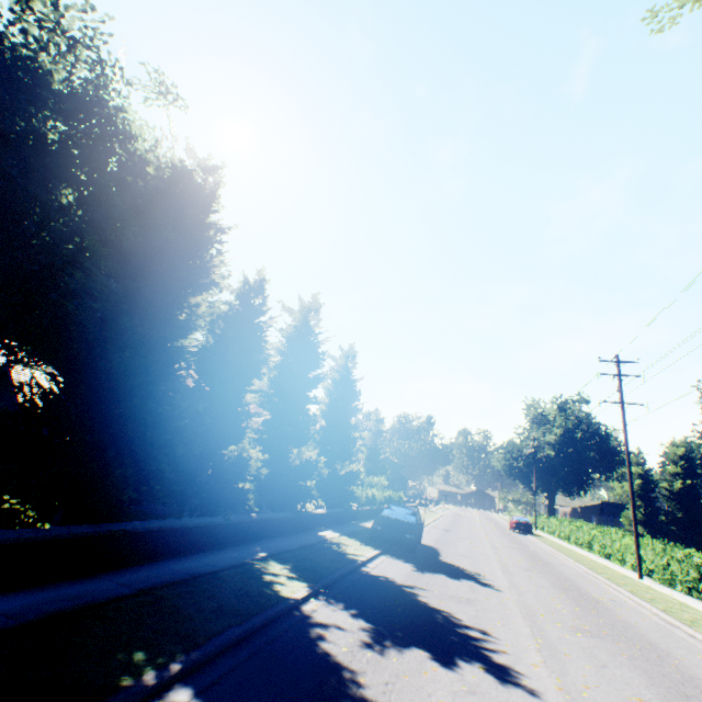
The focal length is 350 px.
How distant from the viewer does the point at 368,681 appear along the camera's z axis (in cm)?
458

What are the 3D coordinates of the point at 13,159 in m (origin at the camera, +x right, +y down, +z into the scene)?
(-8.68, -4.92, 9.03)

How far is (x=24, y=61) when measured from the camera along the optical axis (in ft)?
28.4

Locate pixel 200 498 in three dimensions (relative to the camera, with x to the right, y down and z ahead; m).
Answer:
(-4.62, 4.52, 10.76)

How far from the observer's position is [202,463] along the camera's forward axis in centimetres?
1123

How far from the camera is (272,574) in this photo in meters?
8.06

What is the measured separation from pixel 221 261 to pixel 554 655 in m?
11.1

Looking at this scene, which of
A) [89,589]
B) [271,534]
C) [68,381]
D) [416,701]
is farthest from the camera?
[271,534]

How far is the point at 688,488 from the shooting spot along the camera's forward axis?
142 feet

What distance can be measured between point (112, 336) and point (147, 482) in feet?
11.0

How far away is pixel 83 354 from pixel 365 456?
60.9m

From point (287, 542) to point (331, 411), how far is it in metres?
10.6

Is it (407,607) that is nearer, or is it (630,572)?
(407,607)

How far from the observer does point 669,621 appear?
10359 millimetres

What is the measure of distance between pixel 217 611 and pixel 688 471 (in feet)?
196

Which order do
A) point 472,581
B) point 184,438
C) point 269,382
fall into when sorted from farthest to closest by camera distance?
1. point 269,382
2. point 472,581
3. point 184,438

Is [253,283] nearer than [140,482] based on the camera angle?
No

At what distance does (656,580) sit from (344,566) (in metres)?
18.3

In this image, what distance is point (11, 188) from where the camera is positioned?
33.3 feet

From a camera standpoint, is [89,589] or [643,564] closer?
[89,589]

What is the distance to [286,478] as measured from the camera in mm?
14625

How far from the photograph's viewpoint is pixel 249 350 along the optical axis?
1255 cm

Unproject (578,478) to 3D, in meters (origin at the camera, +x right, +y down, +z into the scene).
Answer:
(39.88, 22.39, 61.50)
